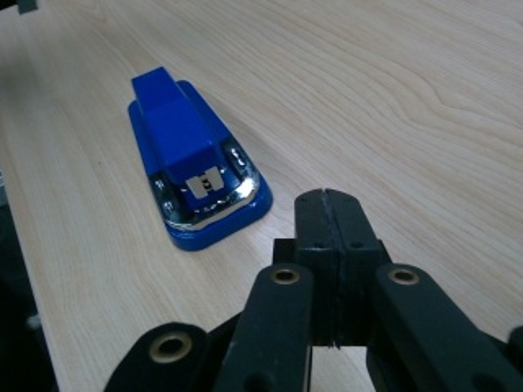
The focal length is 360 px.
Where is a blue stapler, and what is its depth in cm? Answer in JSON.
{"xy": [213, 196], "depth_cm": 17.6}
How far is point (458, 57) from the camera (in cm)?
24.7
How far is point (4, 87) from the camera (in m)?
0.306
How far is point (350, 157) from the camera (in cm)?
20.5
